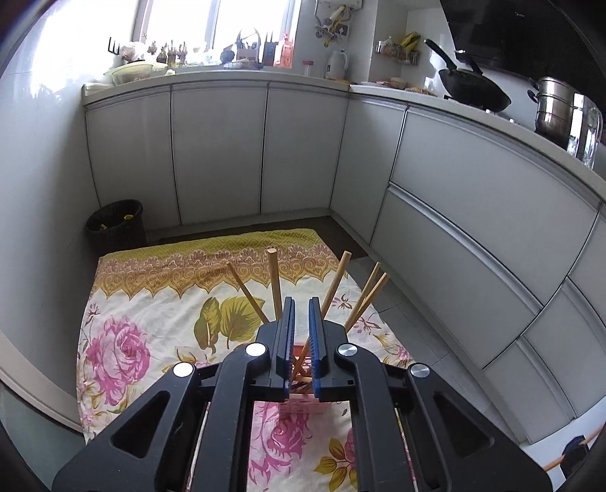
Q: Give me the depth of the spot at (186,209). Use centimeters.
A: roughly 97.1 centimeters
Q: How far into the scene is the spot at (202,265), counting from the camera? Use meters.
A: roughly 0.487 meters
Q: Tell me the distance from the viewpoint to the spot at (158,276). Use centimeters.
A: roughly 43.2 centimeters
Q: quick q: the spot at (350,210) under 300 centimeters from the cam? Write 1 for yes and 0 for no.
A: 1
